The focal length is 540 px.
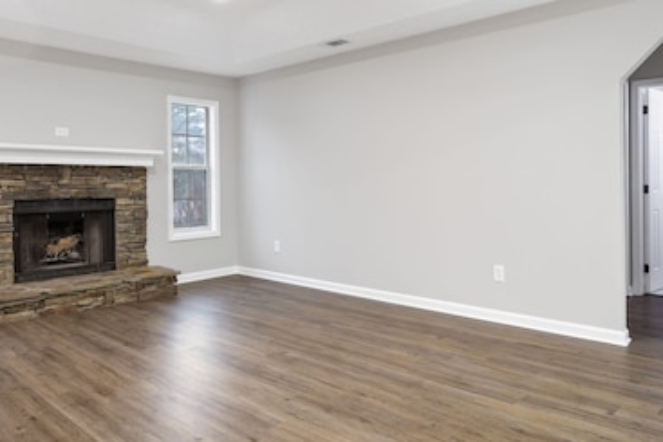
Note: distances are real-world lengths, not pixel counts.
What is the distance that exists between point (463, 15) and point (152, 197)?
3875 mm

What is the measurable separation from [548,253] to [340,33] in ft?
8.58

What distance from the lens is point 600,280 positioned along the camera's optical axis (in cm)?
433

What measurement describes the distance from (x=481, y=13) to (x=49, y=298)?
454cm

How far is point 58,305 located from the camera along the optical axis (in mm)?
4843

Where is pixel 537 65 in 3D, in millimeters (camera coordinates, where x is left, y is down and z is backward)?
(-1648, -1275, -4498)

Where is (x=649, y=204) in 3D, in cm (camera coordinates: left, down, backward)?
(-341, -20, -626)

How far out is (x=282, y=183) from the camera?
21.3 feet

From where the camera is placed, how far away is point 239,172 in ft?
23.0

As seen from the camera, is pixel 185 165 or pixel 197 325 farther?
pixel 185 165

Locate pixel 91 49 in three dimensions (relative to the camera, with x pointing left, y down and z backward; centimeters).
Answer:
(248, -177, -520)

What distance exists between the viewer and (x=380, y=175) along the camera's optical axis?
219 inches

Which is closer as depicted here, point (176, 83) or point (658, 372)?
point (658, 372)

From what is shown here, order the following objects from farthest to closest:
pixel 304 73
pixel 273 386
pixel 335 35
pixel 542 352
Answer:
pixel 304 73 > pixel 335 35 > pixel 542 352 > pixel 273 386

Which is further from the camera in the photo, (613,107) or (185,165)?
(185,165)

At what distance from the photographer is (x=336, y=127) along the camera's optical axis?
589 centimetres

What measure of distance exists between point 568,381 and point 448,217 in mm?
1924

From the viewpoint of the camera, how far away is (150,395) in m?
3.07

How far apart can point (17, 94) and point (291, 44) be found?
2.75 meters

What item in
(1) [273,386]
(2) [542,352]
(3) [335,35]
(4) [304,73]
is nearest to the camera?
(1) [273,386]

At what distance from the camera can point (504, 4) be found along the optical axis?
4.27 meters

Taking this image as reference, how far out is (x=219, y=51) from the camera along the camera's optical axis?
5760mm

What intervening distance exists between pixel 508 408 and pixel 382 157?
9.81 feet
